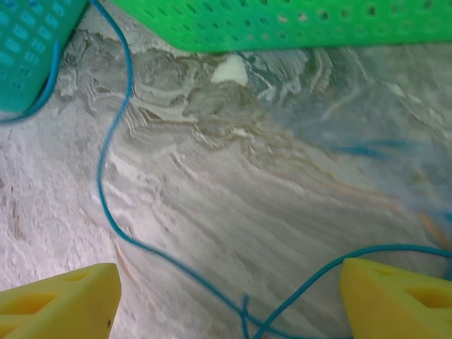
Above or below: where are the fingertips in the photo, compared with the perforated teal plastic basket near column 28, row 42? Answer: Below.
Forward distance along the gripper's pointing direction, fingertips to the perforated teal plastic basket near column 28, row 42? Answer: 14.1 centimetres.
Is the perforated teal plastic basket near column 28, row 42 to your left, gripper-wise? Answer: Yes.
